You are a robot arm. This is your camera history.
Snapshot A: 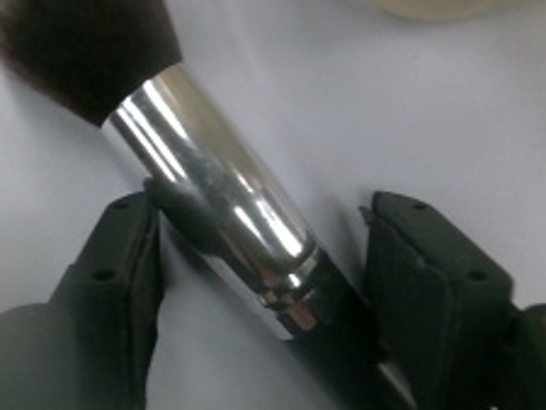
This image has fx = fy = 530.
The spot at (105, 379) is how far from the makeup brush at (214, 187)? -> Looks like 31 mm.
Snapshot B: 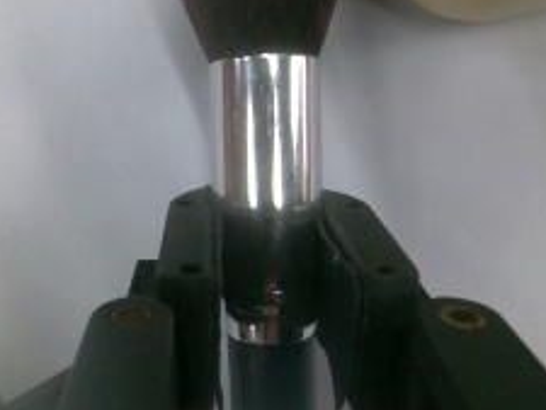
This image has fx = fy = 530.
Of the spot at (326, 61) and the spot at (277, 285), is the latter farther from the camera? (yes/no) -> no
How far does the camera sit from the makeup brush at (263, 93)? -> About 84 mm.
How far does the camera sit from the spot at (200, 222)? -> The depth is 85 mm.
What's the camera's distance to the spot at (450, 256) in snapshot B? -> Depth: 126 mm.
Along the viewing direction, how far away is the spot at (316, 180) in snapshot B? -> Looks like 90 mm.
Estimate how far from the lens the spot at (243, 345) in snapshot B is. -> 87 mm or so.
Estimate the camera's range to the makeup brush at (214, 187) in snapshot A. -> That's 79 mm.
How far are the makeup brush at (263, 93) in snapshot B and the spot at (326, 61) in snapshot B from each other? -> Approximately 44 mm.
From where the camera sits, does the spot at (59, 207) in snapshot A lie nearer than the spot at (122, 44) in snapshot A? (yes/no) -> no
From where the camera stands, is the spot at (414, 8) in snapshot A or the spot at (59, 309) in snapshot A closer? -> the spot at (59, 309) in snapshot A
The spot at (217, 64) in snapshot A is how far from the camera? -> The camera is 105 mm from the spot at (217, 64) in snapshot A.
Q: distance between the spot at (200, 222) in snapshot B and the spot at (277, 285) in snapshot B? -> approx 16 mm
